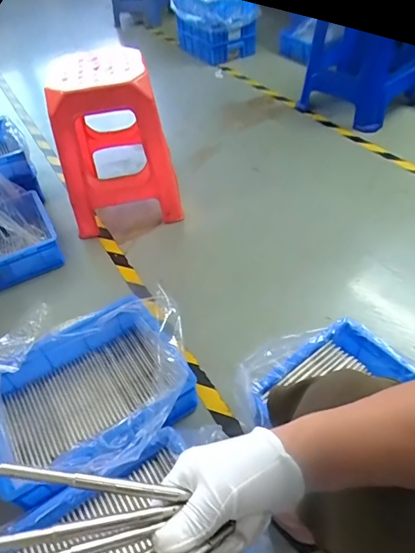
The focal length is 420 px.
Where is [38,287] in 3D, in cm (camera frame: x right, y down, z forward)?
(-52.7, 3.6, 130.2)

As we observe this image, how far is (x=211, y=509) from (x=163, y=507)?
0.117 feet

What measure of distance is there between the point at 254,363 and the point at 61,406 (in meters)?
0.451

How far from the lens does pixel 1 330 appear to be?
1294 mm

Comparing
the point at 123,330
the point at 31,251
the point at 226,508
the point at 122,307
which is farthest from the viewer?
the point at 31,251

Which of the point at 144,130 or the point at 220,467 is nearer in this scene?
the point at 220,467

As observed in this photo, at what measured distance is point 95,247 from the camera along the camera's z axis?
1441 mm

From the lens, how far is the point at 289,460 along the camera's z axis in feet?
0.977

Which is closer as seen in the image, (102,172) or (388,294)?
(388,294)

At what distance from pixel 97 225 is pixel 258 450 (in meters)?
1.241

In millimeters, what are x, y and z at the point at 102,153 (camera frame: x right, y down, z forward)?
(-471, -548, 1863)

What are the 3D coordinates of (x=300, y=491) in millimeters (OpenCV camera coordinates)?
(69, 160, 310)

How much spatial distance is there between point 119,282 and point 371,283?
0.743 meters

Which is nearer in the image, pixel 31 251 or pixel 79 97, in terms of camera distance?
pixel 79 97

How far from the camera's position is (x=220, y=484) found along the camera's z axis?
0.285 meters

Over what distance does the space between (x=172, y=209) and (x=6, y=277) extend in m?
0.586

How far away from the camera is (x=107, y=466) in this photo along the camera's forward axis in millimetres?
740

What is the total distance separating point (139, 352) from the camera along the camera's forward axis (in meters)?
1.058

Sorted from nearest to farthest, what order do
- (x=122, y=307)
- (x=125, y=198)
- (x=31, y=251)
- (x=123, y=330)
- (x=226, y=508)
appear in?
(x=226, y=508)
(x=122, y=307)
(x=123, y=330)
(x=31, y=251)
(x=125, y=198)

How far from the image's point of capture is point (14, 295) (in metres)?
1.290

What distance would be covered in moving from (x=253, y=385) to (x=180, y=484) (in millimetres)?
565

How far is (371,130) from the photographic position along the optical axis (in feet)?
5.439

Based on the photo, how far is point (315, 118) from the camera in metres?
2.003
